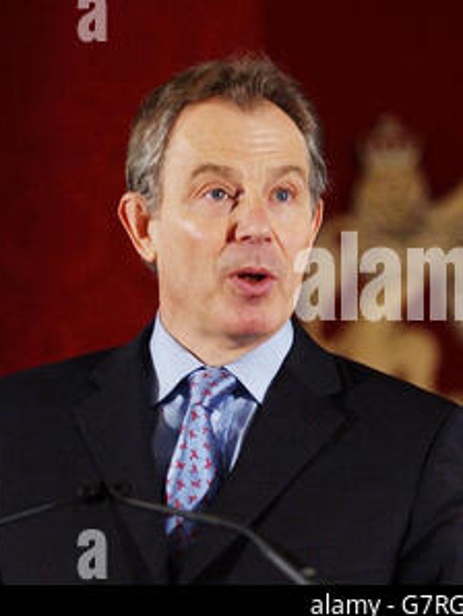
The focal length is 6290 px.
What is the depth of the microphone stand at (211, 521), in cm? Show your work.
Edge pixels: (108, 487), (313, 580)
True size ≈ 17.3 cm
Size in pixels = √((313 − 108)² + (580 − 487)²) = 225 px
Depth = focal length × true size / size in pixels = 6290 × 17.3 / 225 = 483.6 cm
